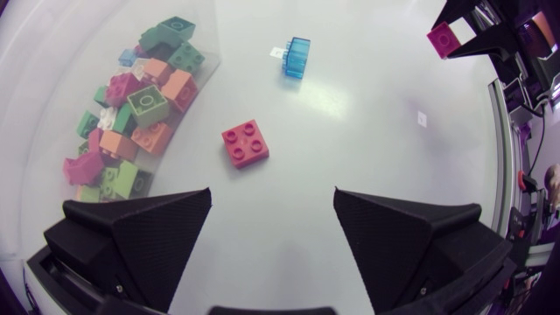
The surface at (361,260) is at a depth of 7 centimeters.
The camera sees the red brick at (246,144) at a depth of 16 centimeters.
Checking the surface at (348,140) against the surface at (134,125), the farther from the camera turns out to be the surface at (348,140).
The distance between the lens and the surface at (112,123) is 9 centimeters.
In camera coordinates, the surface at (274,291) has a depth of 14 centimeters.
Of the surface at (211,164) and the surface at (360,197), the one nearer the lens is the surface at (360,197).
